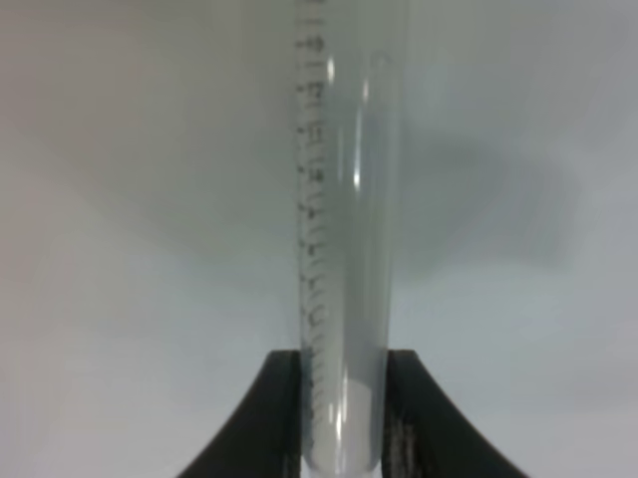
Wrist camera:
Prompt: Estimate depth: pixel (x=135, y=404).
1) 0.067 m
2) 0.144 m
Response: 2

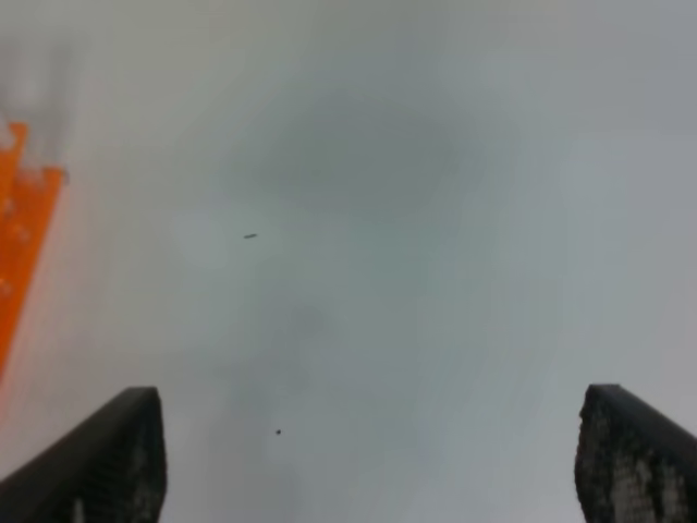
Prompt: Estimate depth: the rack at (x=22, y=239).
1) 0.183 m
2) 0.373 m
Response: 2

